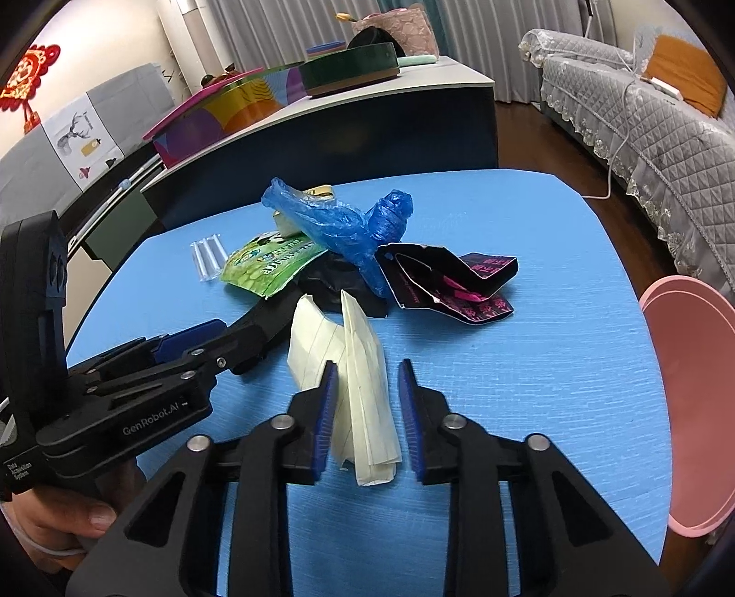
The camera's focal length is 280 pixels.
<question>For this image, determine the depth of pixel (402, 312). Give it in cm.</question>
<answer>17.5 centimeters.</answer>
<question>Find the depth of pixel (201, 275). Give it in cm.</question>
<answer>Looks like 26.1 centimeters.</answer>
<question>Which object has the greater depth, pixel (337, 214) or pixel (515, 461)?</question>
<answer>That's pixel (337, 214).</answer>
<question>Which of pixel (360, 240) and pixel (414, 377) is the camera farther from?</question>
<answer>Pixel (360, 240) sits farther back.</answer>
